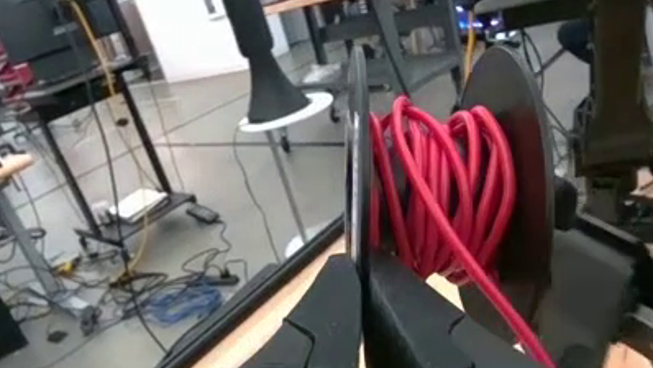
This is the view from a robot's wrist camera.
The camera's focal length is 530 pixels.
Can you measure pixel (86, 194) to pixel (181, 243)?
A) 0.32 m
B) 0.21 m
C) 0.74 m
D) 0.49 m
C
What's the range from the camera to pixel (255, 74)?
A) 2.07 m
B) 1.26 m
A
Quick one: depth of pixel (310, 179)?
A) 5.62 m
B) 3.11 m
B
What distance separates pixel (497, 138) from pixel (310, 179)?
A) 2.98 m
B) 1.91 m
A
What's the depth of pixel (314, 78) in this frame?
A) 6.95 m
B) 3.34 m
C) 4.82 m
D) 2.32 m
B
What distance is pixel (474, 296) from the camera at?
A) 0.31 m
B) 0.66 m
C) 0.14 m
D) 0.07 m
C
